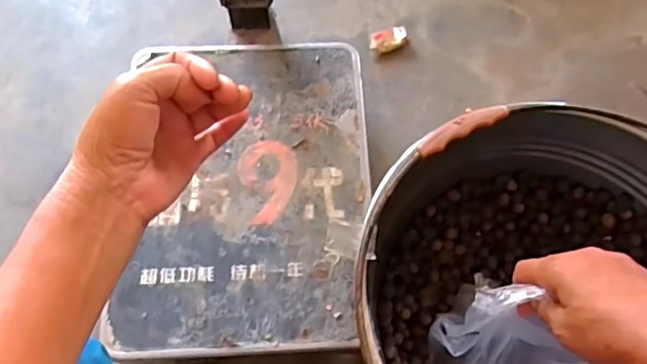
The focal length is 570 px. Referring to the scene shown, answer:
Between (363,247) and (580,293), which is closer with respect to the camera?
(580,293)

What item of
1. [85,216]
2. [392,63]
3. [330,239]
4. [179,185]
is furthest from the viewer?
[392,63]

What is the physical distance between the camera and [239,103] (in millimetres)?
342

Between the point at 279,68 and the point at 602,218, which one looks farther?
the point at 279,68

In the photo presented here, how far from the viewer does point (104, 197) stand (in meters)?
0.308

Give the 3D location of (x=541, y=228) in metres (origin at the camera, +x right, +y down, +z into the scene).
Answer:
(0.230, 0.049, 0.594)

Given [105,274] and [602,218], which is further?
[602,218]

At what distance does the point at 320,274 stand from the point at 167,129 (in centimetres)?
34.8

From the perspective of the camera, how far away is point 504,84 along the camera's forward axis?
2.888ft

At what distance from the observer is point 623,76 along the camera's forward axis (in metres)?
0.877

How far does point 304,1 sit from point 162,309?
1.810 ft

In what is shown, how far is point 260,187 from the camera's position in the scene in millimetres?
706

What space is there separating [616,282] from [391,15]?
0.702 m

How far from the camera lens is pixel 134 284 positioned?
658mm

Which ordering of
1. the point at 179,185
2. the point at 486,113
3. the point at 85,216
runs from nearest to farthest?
1. the point at 85,216
2. the point at 179,185
3. the point at 486,113

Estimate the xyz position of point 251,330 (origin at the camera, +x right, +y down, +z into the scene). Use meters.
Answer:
(-0.079, 0.165, 0.637)

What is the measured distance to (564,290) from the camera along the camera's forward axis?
0.338 meters

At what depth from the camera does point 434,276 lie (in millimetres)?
588

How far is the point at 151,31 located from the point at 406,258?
0.589 meters

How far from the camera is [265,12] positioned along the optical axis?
844mm

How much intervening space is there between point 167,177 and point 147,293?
13.95 inches

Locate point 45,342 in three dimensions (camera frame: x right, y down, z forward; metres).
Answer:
(-0.133, 0.076, 0.276)

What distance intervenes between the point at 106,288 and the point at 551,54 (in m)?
0.803
